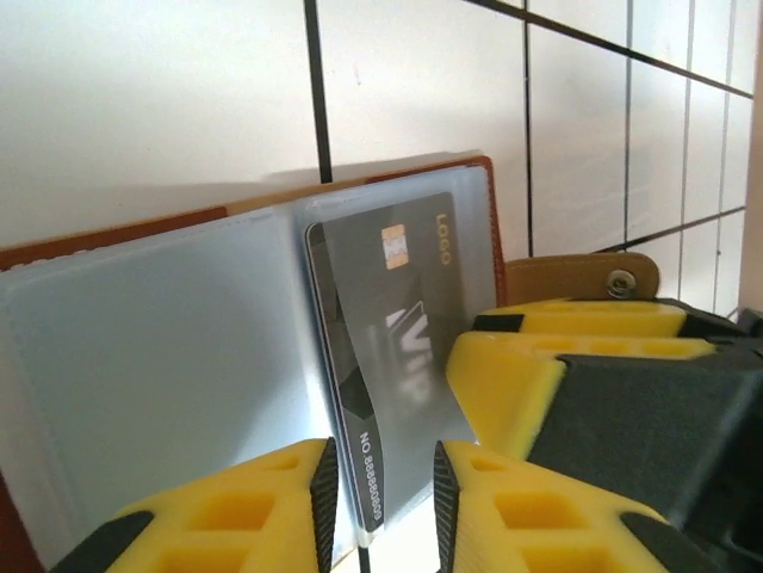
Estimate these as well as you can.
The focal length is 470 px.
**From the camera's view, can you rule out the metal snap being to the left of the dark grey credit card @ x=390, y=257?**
yes

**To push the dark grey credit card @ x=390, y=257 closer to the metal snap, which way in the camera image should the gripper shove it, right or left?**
right

